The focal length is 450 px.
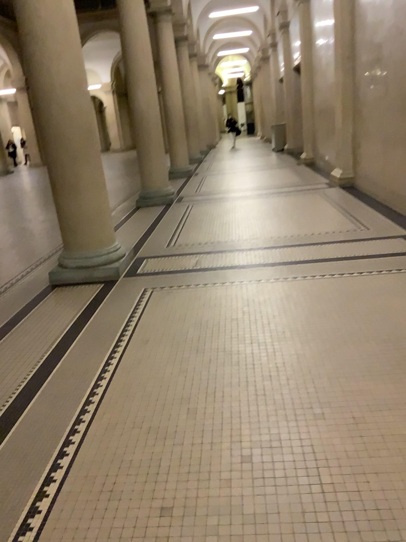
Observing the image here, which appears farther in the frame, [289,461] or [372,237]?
[372,237]

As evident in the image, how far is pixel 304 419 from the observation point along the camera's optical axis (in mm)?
2121

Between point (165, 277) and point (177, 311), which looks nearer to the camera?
point (177, 311)

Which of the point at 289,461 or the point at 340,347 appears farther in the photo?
the point at 340,347

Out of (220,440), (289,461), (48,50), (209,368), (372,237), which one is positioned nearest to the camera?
(289,461)

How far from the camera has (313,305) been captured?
3.38 meters

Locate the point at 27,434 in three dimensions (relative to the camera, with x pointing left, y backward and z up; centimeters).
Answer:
(87, -224, -84)

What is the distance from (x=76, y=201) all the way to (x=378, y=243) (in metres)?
3.09

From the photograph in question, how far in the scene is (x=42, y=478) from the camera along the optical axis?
1.93 metres

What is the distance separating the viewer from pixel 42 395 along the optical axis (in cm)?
255

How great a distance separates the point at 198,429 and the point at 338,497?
2.31 ft

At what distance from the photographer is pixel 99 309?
3.71 m

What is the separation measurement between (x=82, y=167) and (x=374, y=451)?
352 centimetres

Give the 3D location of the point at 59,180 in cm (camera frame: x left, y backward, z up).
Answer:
(140, -442, 83)

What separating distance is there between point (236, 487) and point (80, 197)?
3313 millimetres

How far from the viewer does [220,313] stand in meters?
3.40

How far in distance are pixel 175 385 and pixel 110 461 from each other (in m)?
0.63

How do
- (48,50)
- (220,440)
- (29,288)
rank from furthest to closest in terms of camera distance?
(29,288)
(48,50)
(220,440)

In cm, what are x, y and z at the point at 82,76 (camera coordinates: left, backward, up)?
(111, -417, 175)

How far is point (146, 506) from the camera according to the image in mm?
1742

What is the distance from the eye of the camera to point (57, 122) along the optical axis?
4199mm

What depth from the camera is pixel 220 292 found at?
3820 millimetres

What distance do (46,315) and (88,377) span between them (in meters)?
1.22
